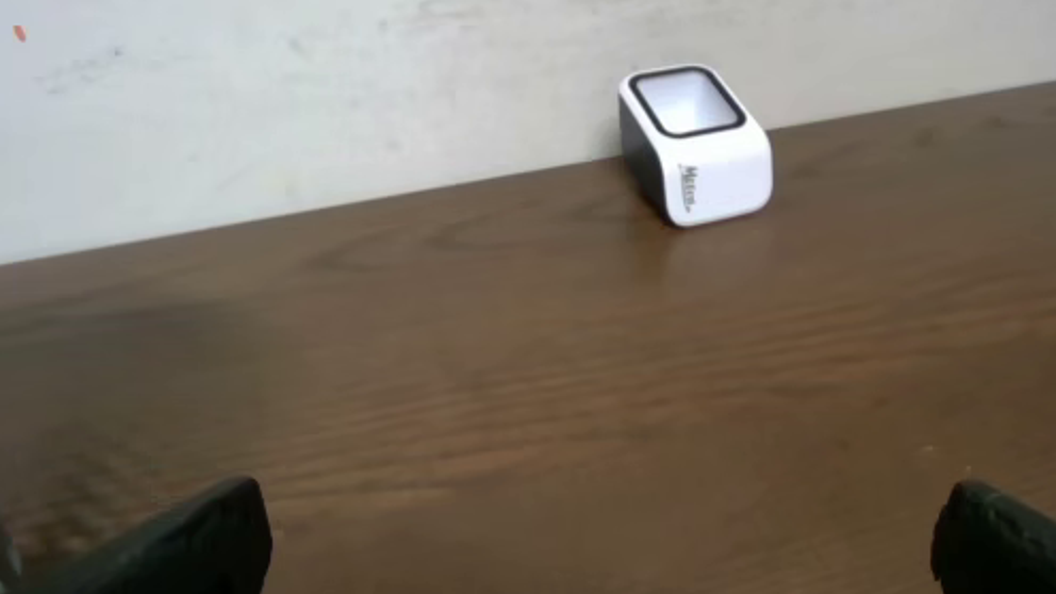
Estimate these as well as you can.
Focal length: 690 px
Please tell me the depth of the white barcode scanner @ 693,141 as seen from the camera. Report lengths in centimeters. Roughly 49.6 cm
i wonder if the white barcode scanner @ 693,141 is wider than 20 cm
Answer yes or no. No
